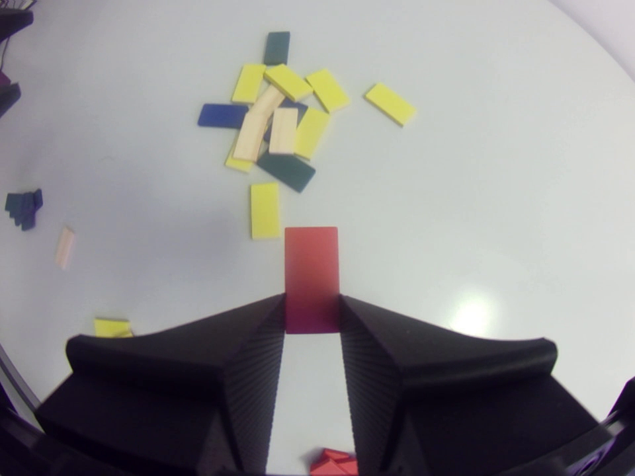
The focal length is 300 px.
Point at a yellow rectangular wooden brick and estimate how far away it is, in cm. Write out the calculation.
Location: (264, 190)
Edge pixels: (264, 183), (266, 238)
Span in the image = √((266 − 264)² + (238 − 183)²) = 55 px
True span ≈ 4.2 cm
Distance = focal length × true span ÷ span in the image = 300 × 4.2 ÷ 55 = 22.9 cm
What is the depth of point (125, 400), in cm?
4.3
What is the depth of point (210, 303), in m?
0.219
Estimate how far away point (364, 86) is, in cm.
24.7
